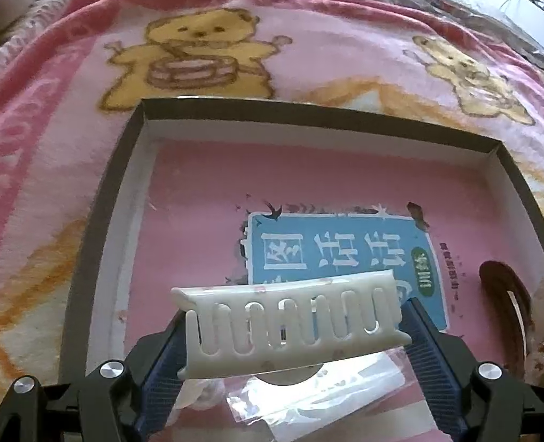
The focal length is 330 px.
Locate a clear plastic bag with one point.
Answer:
(316, 398)

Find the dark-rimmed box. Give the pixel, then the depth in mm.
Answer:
(300, 110), 221 mm

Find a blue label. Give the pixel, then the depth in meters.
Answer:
(337, 251), 0.194 meters

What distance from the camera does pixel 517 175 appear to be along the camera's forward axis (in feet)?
0.725

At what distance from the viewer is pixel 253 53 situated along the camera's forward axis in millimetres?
317

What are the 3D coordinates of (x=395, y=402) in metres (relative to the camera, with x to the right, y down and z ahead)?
(0.064, 0.098, 0.149)

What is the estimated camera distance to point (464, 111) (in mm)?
321

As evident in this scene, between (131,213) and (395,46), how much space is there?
1.288 feet

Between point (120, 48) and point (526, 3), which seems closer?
point (120, 48)

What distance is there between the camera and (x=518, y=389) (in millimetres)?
57

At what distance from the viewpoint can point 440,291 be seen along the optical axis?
7.40 inches

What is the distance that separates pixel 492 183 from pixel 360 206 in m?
0.142

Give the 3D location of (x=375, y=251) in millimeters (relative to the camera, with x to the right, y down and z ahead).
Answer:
(64, 19, 197)

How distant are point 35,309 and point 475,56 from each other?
2.180ft

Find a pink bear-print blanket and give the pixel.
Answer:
(6,214)

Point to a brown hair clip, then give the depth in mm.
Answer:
(506, 294), 173 mm

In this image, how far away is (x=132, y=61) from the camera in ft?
0.949

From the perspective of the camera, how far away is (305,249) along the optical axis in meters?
0.194

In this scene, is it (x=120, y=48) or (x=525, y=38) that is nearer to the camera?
(x=120, y=48)

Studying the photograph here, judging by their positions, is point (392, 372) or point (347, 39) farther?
point (347, 39)

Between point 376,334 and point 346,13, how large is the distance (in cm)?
48.0

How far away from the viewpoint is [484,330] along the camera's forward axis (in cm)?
17.6

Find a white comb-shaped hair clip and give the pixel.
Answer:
[295, 329]
